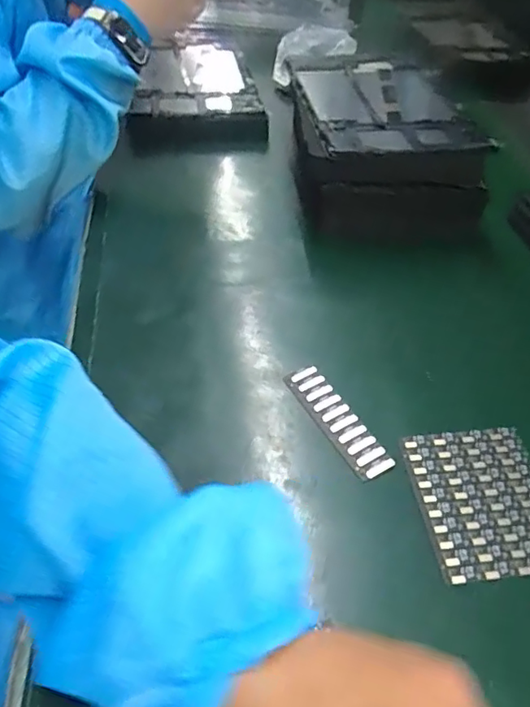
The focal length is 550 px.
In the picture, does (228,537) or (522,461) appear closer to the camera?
(228,537)

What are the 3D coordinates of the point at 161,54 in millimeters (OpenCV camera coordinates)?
(-133, -385, 752)

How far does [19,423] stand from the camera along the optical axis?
265 millimetres

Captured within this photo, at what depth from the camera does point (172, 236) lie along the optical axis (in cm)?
53.5

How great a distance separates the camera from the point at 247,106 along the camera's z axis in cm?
66.3

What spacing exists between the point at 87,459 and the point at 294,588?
0.108 m

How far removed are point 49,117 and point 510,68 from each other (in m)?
0.705

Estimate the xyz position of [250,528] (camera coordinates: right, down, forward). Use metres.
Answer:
(-0.005, 0.069, 0.212)

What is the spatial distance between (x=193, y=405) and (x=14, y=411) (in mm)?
130

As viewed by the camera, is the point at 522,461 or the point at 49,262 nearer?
the point at 522,461

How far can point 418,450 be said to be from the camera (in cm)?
35.0

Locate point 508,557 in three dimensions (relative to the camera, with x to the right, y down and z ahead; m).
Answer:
(0.138, 0.116, 0.300)

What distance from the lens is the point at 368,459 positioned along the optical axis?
343 mm

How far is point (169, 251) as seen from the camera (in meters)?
0.514

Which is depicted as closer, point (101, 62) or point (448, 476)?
point (448, 476)

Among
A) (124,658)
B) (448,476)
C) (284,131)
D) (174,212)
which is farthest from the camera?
(284,131)

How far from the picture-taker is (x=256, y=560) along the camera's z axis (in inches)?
8.10

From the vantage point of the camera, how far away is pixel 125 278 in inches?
18.09

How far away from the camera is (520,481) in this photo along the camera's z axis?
0.335m

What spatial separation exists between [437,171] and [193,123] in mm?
311

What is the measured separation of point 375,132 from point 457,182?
0.084 m

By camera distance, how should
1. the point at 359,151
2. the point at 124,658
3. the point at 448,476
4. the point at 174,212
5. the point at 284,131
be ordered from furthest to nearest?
the point at 284,131 > the point at 174,212 > the point at 359,151 > the point at 448,476 > the point at 124,658

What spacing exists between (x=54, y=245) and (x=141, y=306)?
0.932 ft
